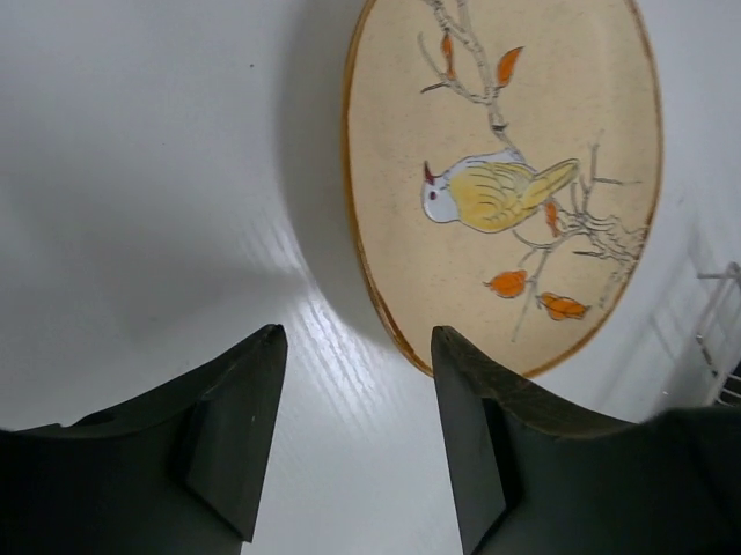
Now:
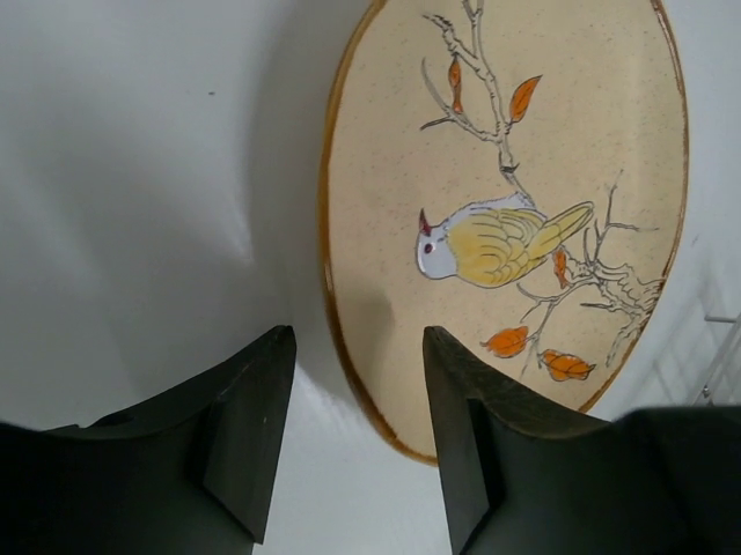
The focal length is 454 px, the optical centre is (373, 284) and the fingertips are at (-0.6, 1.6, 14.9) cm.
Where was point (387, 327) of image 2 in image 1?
[402, 263]
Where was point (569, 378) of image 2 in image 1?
[566, 318]
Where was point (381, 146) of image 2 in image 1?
[388, 106]
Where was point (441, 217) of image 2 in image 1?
[442, 169]
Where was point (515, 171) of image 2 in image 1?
[505, 130]
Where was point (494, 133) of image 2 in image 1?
[484, 96]
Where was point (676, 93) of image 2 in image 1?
[644, 57]
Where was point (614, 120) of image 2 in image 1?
[590, 85]
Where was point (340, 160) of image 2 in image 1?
[356, 115]
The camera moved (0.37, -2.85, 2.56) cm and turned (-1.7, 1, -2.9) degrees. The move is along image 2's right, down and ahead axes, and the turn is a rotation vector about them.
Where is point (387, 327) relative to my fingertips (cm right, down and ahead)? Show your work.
Same point in image 1: (402, 263)
Lens distortion: small
With the camera's turn undone = (402, 263) rotated by (1.7, -1, 2.9) degrees = (395, 251)
Disparity in y = 251 − 327 = -76 px
Pixels from centre = 251 − 284 = -33 px
Depth = (focal length × move down − pixels from centre × move ahead) / disparity = (454 × (-2.85) − (-33) × 2.56) / (-76) = (-1293.9 − (-84.48)) / (-76) = -1209.42 / (-76) = 15.9 cm
Right of the camera = (x − centre x) × depth / focal length = (387 − 373) × 15.9 / 454 = 0.5 cm
Down from the camera = (y − centre y) × depth / focal length = (327 − 284) × 15.9 / 454 = 1.5 cm
From the fingertips = (right, down, depth) − fingertips = (0.5, 1.5, 15.9) − (-0.6, 1.6, 14.9) = (1.1, -0.1, 1.0) cm
Between the fingers? maybe
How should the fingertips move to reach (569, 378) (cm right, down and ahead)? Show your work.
Same point in image 1: (566, 318)
Lens distortion: small
With the camera's turn undone = (566, 318) rotated by (1.7, -1, 2.9) degrees = (555, 314)
Disparity in y = 314 − 378 = -64 px
Pixels from centre = 314 − 284 = 30 px
Depth = (focal length × move down − pixels from centre × move ahead) / disparity = (454 × (-2.85) − 30 × 2.56) / (-64) = (-1293.9 − 76.8) / (-64) = -1370.7 / (-64) = 21.4 cm
Right of the camera = (x − centre x) × depth / focal length = (569 − 373) × 21.4 / 454 = 9.2 cm
Down from the camera = (y − centre y) × depth / focal length = (378 − 284) × 21.4 / 454 = 4.4 cm
From the fingertips = (right, down, depth) − fingertips = (9.2, 4.4, 21.4) − (-0.6, 1.6, 14.9) = (9.8, 2.8, 6.5) cm
Between the fingers? no
